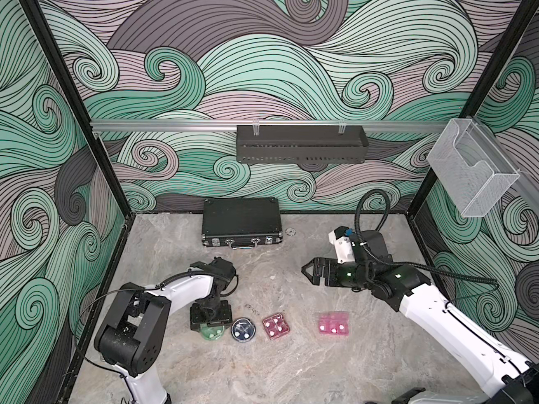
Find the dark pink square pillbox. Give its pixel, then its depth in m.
(275, 325), 0.910 m
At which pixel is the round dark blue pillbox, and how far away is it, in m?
(242, 329), 0.901 m
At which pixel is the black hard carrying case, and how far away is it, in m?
(247, 224), 1.131 m
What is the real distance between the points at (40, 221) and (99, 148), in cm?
35.9
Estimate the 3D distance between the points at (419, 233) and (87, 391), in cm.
127.9
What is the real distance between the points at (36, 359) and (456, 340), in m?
0.941
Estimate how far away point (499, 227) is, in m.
0.843
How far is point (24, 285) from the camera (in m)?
0.732
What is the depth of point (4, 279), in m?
0.676
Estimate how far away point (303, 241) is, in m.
1.144
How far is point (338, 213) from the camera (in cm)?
125.9
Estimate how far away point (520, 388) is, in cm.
39.3
